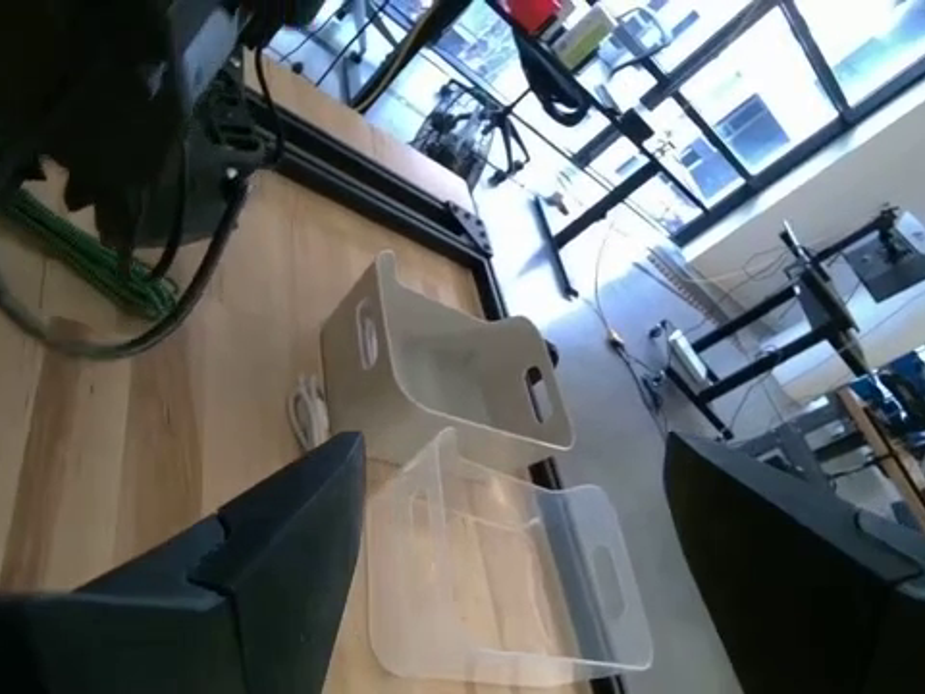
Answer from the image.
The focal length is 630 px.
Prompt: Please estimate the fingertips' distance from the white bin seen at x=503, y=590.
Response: Roughly 16.1 inches.

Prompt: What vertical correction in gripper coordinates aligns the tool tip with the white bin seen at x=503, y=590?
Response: 11.4 inches down.

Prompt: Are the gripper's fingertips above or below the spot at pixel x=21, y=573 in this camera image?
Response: Above.

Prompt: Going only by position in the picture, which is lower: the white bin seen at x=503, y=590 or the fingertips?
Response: The white bin seen at x=503, y=590.

